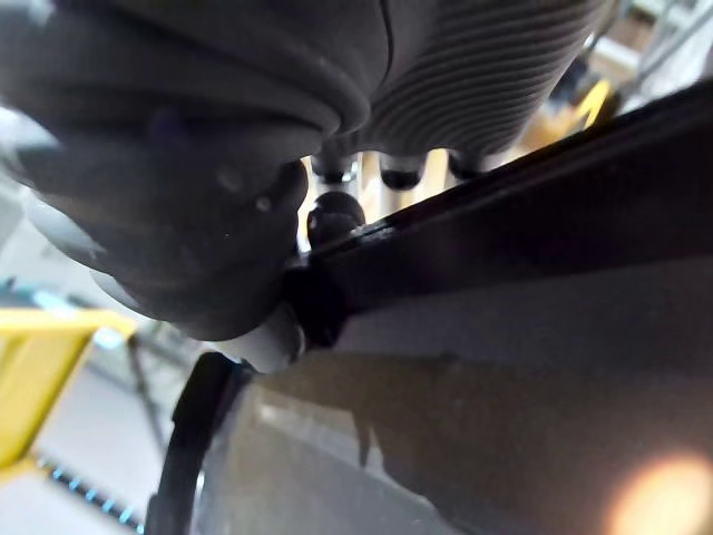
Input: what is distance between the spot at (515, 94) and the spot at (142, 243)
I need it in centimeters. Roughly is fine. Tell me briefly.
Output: Straight-line distance, the spot at (515, 94) to the spot at (142, 243): 8cm.
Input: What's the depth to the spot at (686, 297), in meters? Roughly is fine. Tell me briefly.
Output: In camera coordinates, the spot at (686, 297) has a depth of 0.05m.
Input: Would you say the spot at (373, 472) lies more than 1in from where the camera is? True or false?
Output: True
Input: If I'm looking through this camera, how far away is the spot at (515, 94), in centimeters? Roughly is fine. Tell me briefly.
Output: The spot at (515, 94) is at a depth of 7cm.
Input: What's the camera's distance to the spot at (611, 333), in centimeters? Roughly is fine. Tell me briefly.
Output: The distance between the lens and the spot at (611, 333) is 5cm.
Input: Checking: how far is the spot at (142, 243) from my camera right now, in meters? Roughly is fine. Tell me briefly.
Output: Along the camera's viewing axis, the spot at (142, 243) is 0.06m out.
